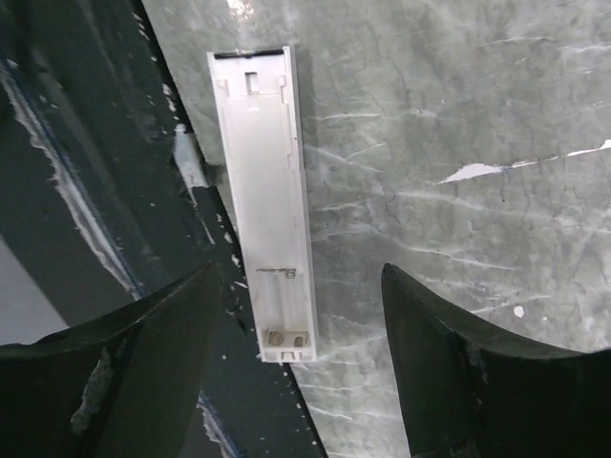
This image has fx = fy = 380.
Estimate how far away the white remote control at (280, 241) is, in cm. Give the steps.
True span: about 15.0 cm
Edge pixels: (249, 51), (301, 362)
Span in the image = sqrt((301 - 249)^2 + (362 - 51)^2) = 315 px
Depth = focal length * true span / span in the image = 380 * 15.0 / 315 = 18.1 cm
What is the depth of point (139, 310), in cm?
9.6
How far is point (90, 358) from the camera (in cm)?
6.5
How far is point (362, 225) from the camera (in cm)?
18.2
